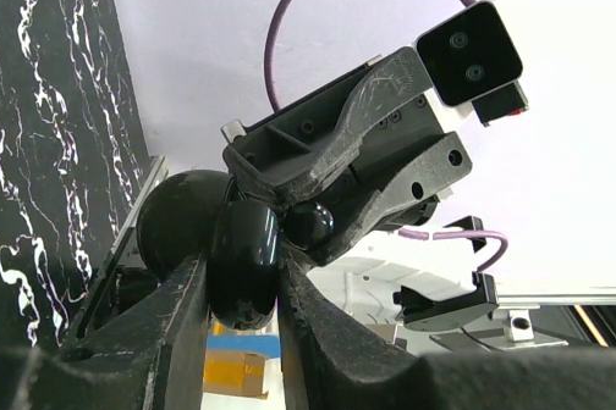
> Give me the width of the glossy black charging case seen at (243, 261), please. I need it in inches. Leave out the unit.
0.8
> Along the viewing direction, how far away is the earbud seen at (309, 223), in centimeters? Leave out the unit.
14.1
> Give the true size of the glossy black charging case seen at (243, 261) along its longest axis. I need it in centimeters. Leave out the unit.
3.9
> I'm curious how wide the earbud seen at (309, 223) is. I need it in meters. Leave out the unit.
0.015
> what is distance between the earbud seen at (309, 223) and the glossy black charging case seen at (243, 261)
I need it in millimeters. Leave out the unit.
24
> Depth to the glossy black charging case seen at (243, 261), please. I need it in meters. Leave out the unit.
0.131
